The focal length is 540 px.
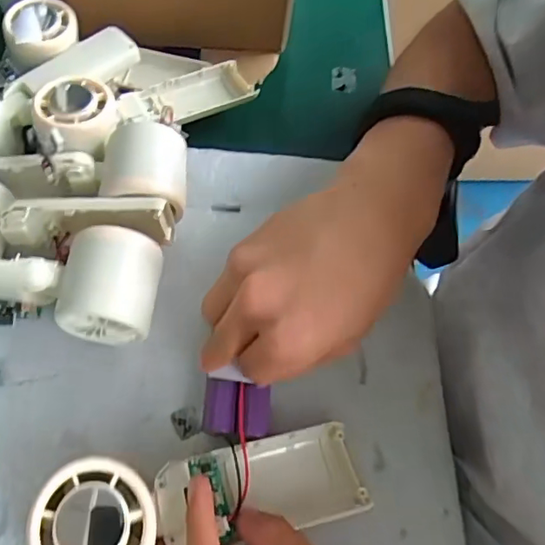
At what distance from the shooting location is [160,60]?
0.42 meters

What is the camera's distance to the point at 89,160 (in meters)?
0.33

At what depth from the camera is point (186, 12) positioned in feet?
1.35

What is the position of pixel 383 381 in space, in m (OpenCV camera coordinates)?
(0.060, 0.060, 0.339)

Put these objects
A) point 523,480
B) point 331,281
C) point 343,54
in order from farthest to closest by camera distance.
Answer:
point 343,54 → point 523,480 → point 331,281

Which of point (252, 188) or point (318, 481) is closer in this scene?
point (318, 481)

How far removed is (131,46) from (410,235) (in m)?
0.26

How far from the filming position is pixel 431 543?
1.004ft

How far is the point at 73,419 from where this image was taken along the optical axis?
0.994 ft

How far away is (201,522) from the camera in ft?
0.82

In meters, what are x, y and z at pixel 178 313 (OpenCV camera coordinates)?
(-0.061, 0.025, 0.339)

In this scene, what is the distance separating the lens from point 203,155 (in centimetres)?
38.6

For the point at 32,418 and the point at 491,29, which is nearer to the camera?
the point at 32,418

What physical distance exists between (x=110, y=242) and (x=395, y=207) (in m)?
0.15

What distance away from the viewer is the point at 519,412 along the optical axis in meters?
0.31

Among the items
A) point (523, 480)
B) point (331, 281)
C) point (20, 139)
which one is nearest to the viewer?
point (331, 281)

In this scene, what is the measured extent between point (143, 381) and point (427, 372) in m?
0.17

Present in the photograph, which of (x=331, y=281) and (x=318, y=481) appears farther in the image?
(x=318, y=481)

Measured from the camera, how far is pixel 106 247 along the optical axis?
288mm

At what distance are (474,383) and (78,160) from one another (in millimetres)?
273

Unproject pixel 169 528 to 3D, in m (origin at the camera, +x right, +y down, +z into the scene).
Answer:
(-0.051, 0.119, 0.265)

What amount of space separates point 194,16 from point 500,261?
288 millimetres

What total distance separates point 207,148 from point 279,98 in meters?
0.09
